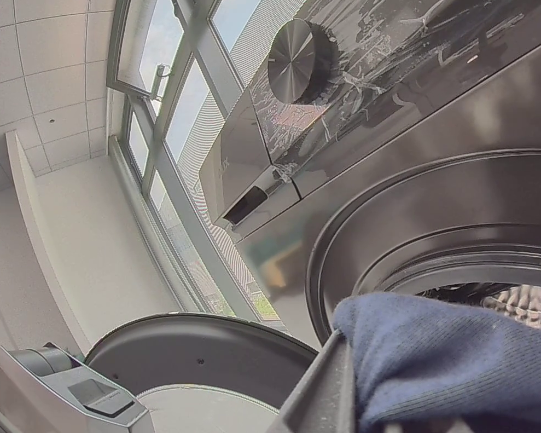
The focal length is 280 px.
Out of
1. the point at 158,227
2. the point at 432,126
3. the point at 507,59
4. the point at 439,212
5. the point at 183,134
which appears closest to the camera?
the point at 507,59

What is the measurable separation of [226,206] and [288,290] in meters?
0.129

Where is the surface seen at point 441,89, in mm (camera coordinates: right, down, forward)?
(85, -66, 118)

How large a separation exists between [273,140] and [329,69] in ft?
0.284

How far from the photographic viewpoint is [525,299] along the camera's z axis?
1.240ft

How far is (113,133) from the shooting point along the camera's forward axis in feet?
12.534

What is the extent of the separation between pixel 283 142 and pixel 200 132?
2.025m

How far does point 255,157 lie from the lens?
27.1cm

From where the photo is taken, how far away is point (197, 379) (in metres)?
0.338

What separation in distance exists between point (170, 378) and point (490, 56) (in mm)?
439

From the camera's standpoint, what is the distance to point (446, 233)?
165 millimetres

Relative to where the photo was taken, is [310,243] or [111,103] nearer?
[310,243]

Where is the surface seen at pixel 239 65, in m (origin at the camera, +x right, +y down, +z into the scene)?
(-0.208, -0.827, 1.488)

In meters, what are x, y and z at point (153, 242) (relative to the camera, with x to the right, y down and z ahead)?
(-1.513, 0.353, 3.750)

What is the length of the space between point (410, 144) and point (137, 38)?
2.921m

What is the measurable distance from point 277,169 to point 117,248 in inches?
156.54

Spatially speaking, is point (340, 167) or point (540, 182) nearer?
point (540, 182)

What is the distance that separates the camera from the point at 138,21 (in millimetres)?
2077

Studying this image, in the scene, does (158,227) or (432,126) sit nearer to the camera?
(432,126)

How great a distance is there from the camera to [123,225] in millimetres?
3790

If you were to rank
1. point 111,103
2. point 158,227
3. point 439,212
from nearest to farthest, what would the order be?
point 439,212, point 111,103, point 158,227

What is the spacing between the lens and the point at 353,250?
0.243m

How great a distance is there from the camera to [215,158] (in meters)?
0.363
